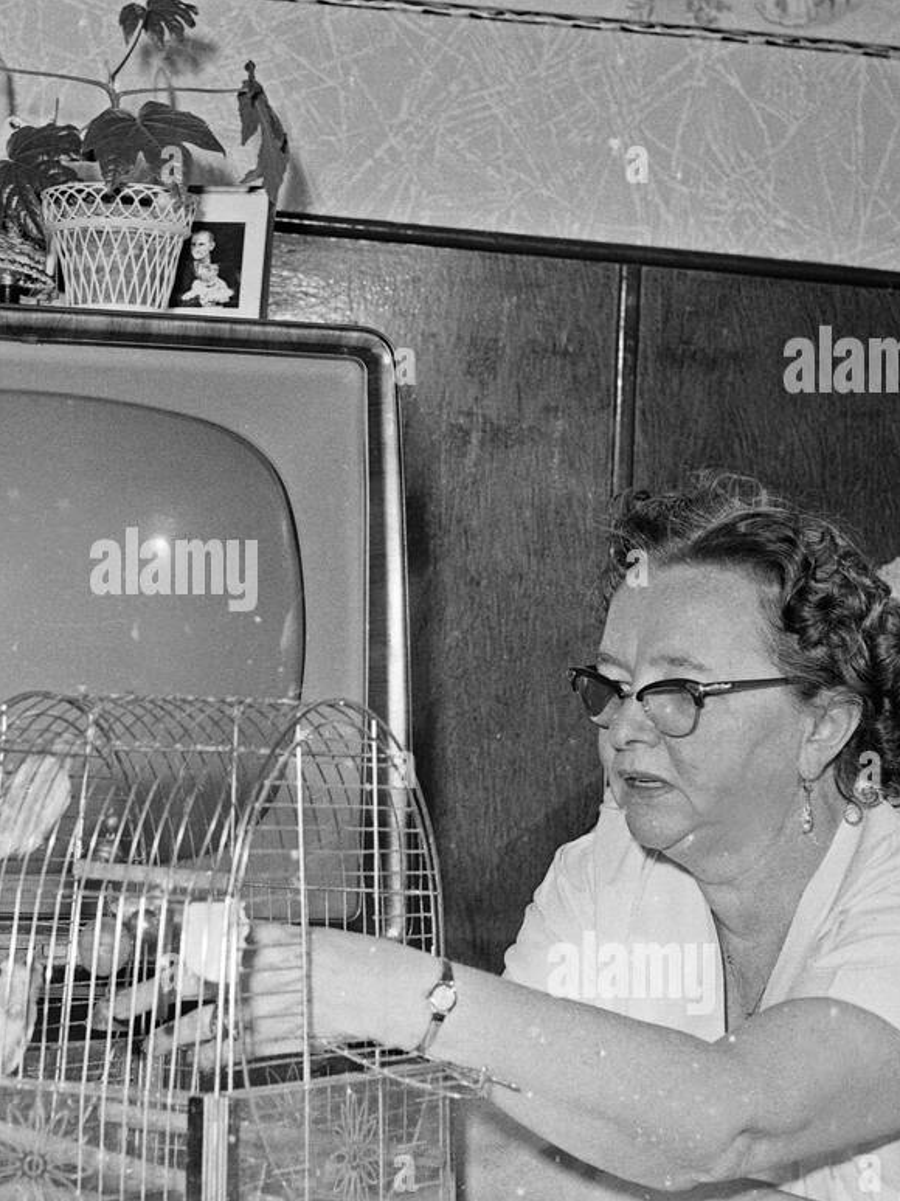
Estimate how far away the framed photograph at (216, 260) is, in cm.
271.1
